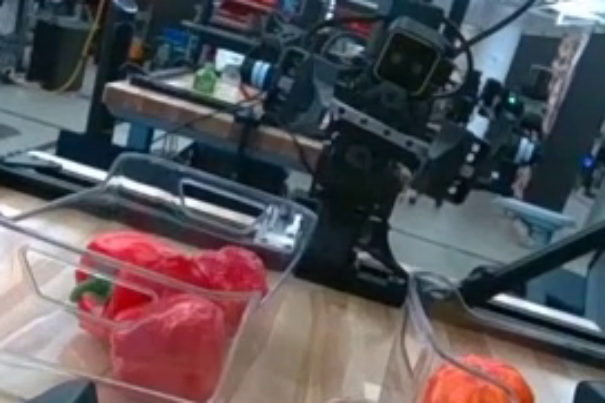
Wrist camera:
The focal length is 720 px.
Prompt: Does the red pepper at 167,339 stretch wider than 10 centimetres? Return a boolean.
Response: False

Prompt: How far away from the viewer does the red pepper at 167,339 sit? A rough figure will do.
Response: ~0.43 metres

